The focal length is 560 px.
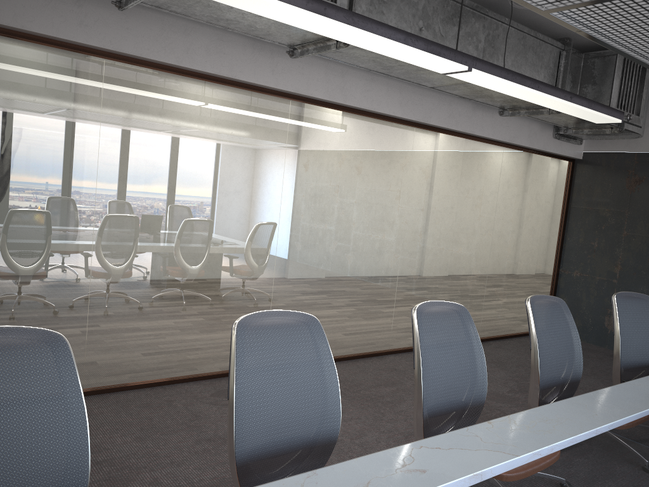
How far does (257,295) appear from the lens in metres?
4.88

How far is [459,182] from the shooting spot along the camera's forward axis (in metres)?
6.32

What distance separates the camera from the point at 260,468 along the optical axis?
202cm

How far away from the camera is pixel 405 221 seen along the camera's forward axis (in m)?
5.88

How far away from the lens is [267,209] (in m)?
4.82

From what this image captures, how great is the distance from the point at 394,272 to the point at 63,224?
3268 mm

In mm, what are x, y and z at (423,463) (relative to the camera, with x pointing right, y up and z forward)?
(341, -759, 1942)

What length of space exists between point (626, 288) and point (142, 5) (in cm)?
645

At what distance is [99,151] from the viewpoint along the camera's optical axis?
3919mm

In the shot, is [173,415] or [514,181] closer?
[173,415]

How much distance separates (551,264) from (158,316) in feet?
18.3

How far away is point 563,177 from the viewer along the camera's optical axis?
25.1 feet

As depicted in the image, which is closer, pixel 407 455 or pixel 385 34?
pixel 407 455

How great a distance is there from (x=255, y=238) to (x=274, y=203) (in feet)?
1.15

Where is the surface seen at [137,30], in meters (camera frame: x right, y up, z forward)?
(-1.28, 1.46, 3.85)

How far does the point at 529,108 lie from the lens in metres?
5.57

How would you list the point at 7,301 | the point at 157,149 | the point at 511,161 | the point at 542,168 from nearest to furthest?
the point at 7,301 < the point at 157,149 < the point at 511,161 < the point at 542,168

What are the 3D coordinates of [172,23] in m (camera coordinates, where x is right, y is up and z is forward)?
(-1.08, 1.56, 3.99)

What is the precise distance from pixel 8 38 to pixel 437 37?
2.95 meters

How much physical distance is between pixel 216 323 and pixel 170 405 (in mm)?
816

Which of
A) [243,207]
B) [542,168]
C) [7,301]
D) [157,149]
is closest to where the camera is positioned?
[7,301]

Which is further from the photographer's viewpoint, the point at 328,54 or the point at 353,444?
the point at 328,54

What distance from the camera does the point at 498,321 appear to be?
716 cm
